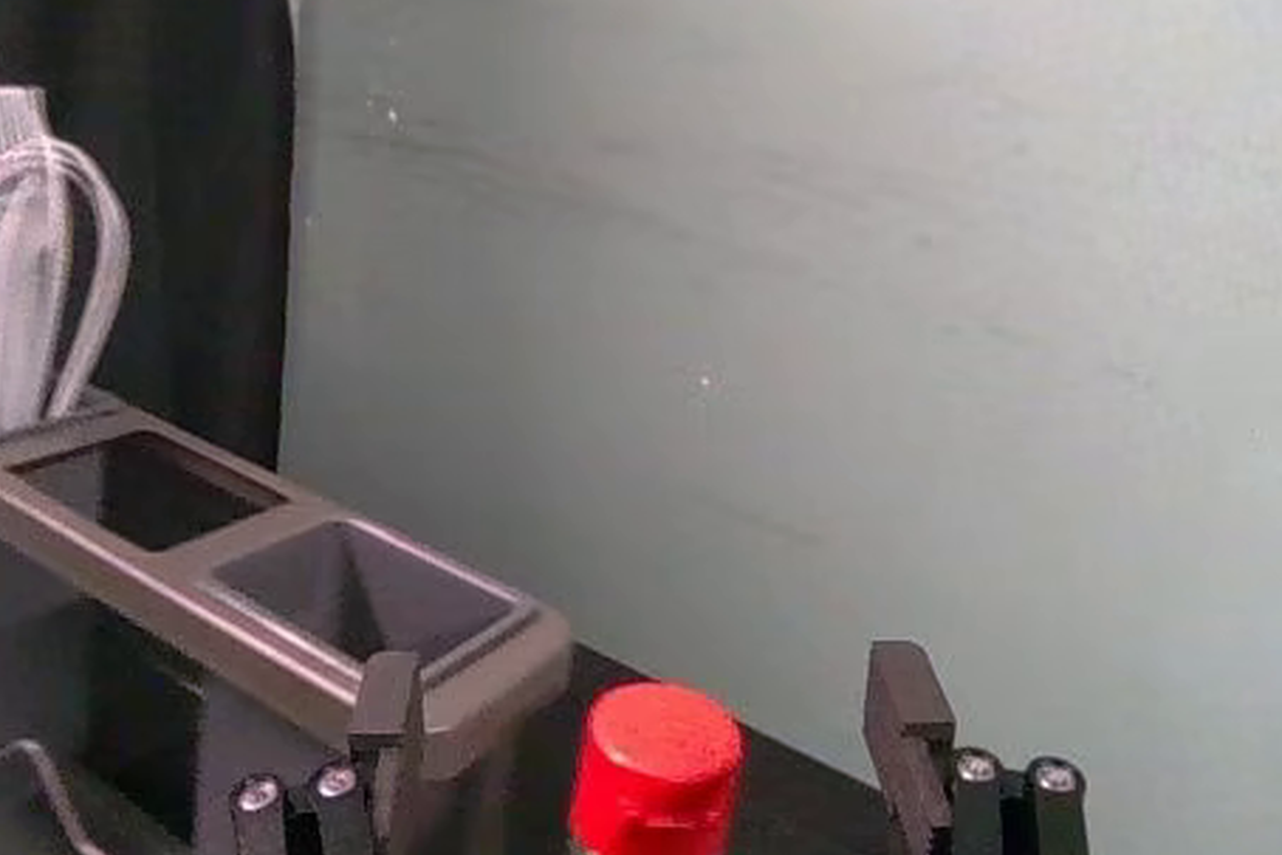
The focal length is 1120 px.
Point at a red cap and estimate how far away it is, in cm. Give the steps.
Location: (656, 783)
Endpoints: (577, 773), (736, 798)
Apparent span = sqrt((736 - 577)**2 + (798 - 773)**2) = 161 px
True span ~ 3.0 cm
Distance = focal length * true span / apparent span = 1120 * 3.0 / 161 = 20.9 cm
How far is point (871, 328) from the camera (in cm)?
74.2
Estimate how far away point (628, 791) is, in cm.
20.0
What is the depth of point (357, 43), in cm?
95.0
